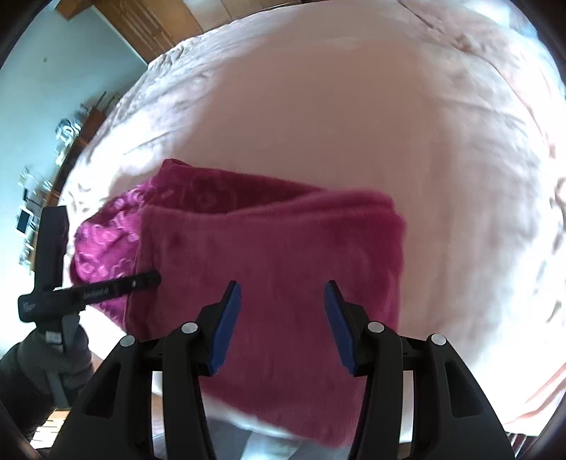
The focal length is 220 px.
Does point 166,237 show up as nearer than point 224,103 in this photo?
Yes

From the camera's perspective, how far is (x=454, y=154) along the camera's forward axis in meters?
0.180

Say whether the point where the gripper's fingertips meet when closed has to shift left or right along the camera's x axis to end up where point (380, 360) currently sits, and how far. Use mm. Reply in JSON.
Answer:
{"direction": "right", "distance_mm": 32}

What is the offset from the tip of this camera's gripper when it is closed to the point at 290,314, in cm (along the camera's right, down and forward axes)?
(0.6, 3.1, 4.1)

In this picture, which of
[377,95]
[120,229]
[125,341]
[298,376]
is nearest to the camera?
[125,341]

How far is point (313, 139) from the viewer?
24.0 centimetres

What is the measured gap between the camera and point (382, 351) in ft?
0.204

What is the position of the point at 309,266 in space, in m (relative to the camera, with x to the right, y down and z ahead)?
(0.022, 0.028, 0.170)

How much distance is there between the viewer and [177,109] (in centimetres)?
38.3

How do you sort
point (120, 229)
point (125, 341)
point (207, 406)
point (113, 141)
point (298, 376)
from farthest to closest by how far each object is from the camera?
point (113, 141) → point (120, 229) → point (207, 406) → point (298, 376) → point (125, 341)

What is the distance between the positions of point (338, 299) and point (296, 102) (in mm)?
275

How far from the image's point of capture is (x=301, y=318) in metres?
0.168

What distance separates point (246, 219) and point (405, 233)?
0.483 feet

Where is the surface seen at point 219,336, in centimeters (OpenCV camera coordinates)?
(-2.6, 4.3, 8.0)

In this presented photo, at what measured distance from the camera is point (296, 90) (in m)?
0.279

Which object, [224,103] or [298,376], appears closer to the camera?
[298,376]

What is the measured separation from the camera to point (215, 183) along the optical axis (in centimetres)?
22.4

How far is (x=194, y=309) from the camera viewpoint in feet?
0.600

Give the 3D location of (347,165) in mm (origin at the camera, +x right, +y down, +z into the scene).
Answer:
(70, -70, 216)

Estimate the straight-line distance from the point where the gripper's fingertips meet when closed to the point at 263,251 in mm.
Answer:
60

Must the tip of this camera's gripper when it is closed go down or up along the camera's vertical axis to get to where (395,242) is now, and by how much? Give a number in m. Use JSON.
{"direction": "up", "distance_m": 0.028}

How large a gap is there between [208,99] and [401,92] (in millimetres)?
343

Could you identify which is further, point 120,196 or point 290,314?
point 120,196

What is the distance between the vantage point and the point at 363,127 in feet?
0.734

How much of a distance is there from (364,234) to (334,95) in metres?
0.214

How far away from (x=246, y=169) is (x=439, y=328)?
269 mm

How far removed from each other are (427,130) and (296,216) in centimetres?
19.7
